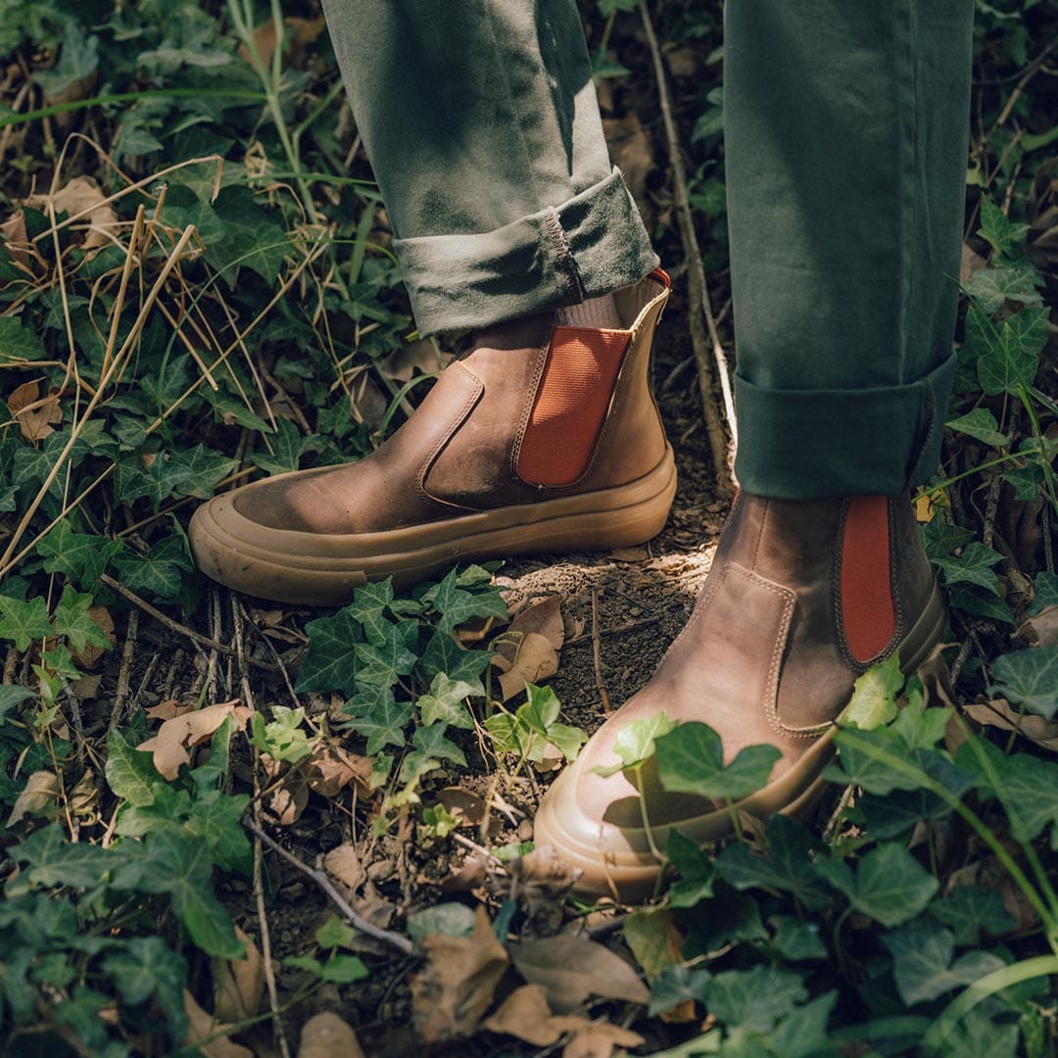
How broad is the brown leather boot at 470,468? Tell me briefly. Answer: Around 0.113 metres, I'd say.
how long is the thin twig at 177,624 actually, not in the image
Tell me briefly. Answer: Roughly 0.122 metres.
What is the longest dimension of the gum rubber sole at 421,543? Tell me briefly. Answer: Around 0.293 metres, longest side.
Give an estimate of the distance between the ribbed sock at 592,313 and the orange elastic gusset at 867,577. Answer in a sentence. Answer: That's roughly 0.241 metres.
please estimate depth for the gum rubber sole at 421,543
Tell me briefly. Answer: 0.997 metres.
